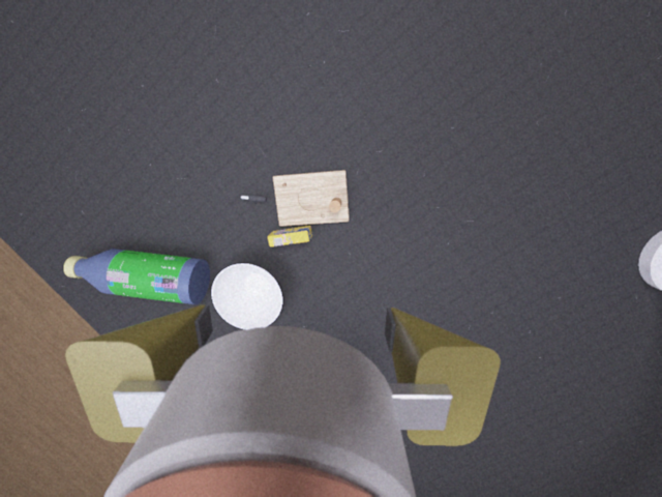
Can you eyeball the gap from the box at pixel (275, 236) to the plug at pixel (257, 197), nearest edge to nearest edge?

approx. 4 cm

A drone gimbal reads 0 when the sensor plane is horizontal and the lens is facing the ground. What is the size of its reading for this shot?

approx. 18°

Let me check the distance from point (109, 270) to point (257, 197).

approx. 22 cm

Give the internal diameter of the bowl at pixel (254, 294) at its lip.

approx. 9 cm

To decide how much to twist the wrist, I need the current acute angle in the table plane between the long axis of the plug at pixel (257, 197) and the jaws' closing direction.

approx. 4°

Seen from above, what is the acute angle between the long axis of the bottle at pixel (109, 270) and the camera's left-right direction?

approx. 5°

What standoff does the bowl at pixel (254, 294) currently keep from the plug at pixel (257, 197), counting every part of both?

approx. 8 cm

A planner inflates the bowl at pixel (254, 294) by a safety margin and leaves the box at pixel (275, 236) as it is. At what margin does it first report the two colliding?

approx. 3 cm

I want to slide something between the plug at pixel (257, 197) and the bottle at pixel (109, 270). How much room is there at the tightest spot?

approx. 10 cm

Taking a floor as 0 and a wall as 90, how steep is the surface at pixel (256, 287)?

approx. 0°

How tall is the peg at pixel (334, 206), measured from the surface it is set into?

approx. 3 cm

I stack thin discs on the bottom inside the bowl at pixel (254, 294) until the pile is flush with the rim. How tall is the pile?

approx. 4 cm

